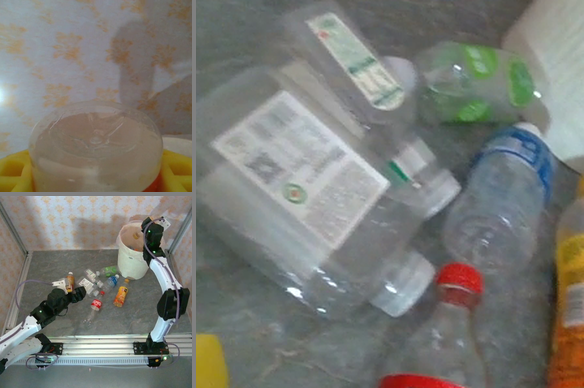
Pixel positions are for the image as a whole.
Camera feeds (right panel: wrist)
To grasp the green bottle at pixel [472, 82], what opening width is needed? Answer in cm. 6.4 cm.
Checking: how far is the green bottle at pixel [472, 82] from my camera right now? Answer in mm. 413 mm.
